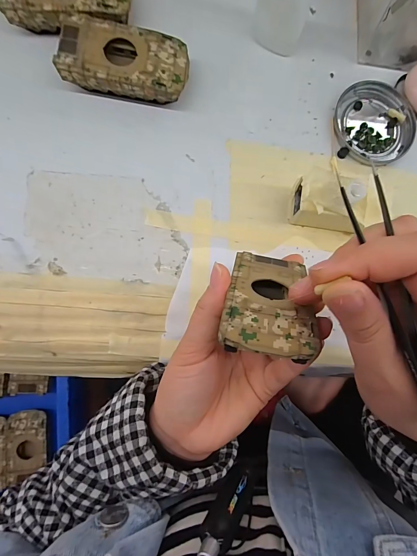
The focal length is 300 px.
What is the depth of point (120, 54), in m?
0.239
